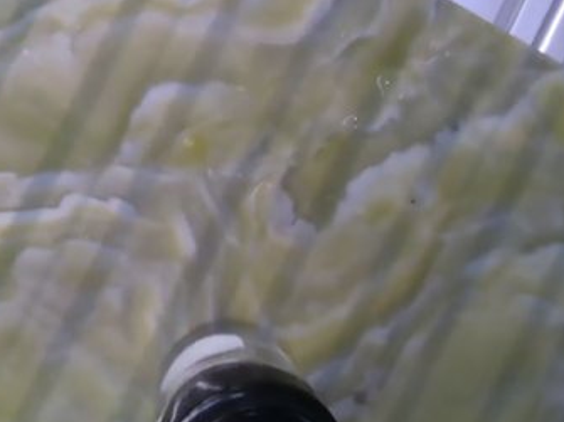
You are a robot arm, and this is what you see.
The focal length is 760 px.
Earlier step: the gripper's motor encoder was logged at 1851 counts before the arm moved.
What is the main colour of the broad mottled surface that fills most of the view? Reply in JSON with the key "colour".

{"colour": "yellowish green"}

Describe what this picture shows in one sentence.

A blurry close view shows a mottled yellow-green and whitish surface crossed by diagonal darker bands, with a rounded dark object with a clear, shiny edge at the bottom.

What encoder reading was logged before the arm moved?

The encoder reading was 1851 counts.

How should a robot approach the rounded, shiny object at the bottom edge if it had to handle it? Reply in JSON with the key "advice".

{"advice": "Move slowly and get a clearer view first, since it is blurry and partly cut off, then grip it gently because its shiny surface may be slippery."}

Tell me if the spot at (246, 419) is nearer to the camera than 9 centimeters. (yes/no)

no

